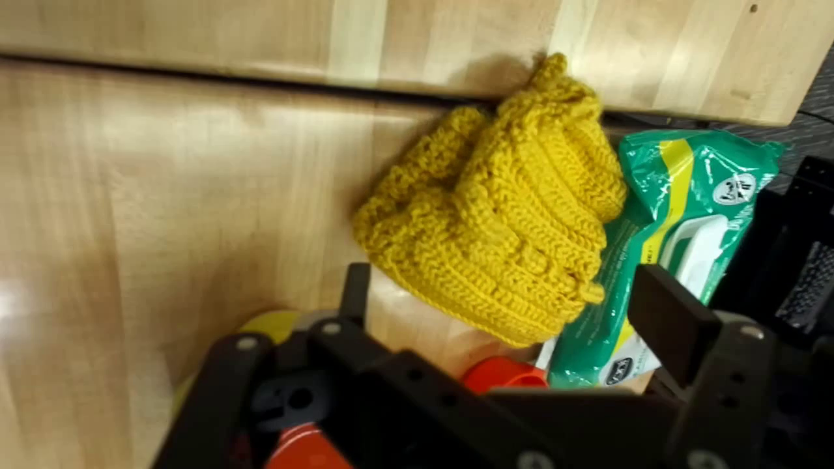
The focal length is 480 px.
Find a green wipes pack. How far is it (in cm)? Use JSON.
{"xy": [699, 171], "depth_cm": 33.5}
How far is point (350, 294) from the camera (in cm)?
13.7
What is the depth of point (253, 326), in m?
0.272
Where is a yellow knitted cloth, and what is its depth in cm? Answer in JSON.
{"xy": [482, 217], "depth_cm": 22.9}
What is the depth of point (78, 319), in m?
0.245
